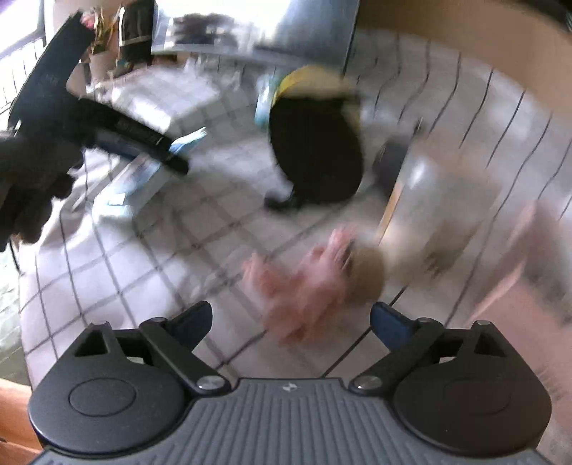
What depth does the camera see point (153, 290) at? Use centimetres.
18.1 centimetres from the camera.
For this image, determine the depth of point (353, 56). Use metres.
Its depth is about 0.362 metres.
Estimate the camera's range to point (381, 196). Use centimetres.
Maybe 27.3 centimetres.
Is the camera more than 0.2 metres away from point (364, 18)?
Yes.
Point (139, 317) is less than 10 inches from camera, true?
Yes.
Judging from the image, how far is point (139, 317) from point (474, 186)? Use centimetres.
Straight line: 23.5 centimetres.
